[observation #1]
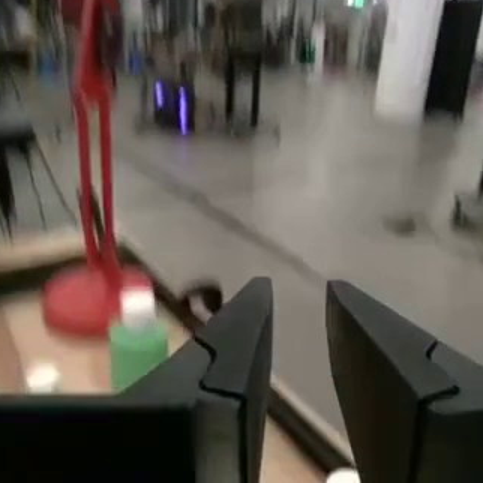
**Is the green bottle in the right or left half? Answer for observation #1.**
left

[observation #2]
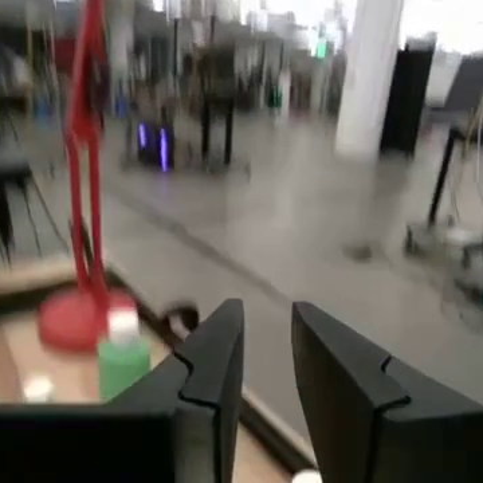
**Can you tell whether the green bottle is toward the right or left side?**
left

